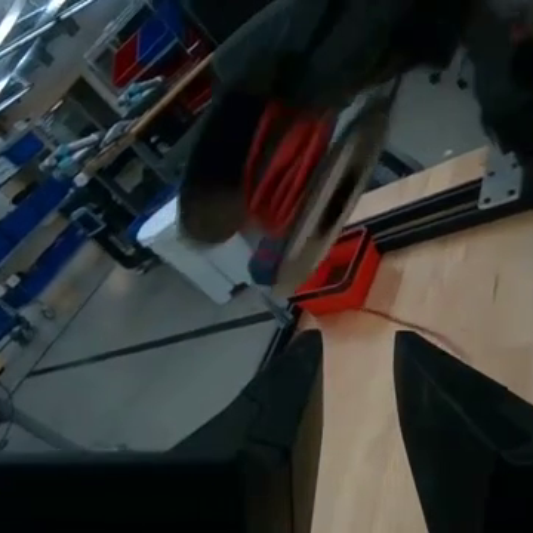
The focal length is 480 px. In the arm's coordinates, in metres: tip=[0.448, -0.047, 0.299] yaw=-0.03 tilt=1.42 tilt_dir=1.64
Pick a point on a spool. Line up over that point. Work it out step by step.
Spool: at (287, 148)
Where the gripper would land: below the picture
Offset right in the picture: about 0.002 m
Offset up in the picture: about 0.046 m
Picture right, in the arm's axes = (cos(yaw), sin(yaw)) = (cos(-0.03), sin(-0.03)) = (1.000, -0.030)
Picture up, in the arm's axes = (-sin(yaw), cos(yaw)) = (0.030, 1.000)
Move = offset right * picture right + offset up * picture up = 0.002 * (1.000, -0.030) + 0.046 * (0.030, 1.000) = (0.003, 0.046) m
Target = tip + move = (0.448, -0.047) + (0.003, 0.046) = (0.451, -0.001) m
Distance to move = sqrt(0.003^2 + 0.046^2) = 0.046 m
Lined up to begin with (within 0.02 m)? 0.046 >= 0.02, so no
